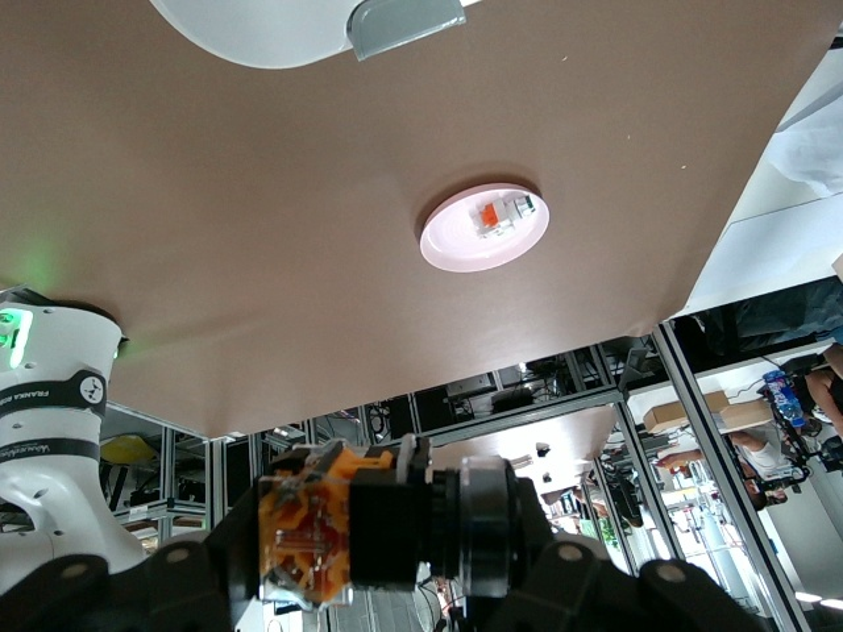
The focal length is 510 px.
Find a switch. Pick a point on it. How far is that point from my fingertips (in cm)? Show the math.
Where the fingertips would meet: pixel (393, 514), depth ≈ 16.4 cm
Switch: pixel (498, 215), depth ≈ 66.4 cm
Ahead = object depth − fingertip depth = 66.4 − 16.4 = 50.0 cm
Right of the fingertips ≈ 10.5 cm
Down from the fingertips ≈ -20.0 cm
Distance = √(ahead² + right² + down²) = √(50.0² + 10.5² + (-20.0)²) = 54.9 cm
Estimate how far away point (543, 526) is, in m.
0.125
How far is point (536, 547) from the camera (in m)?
0.118
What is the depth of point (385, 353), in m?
1.028
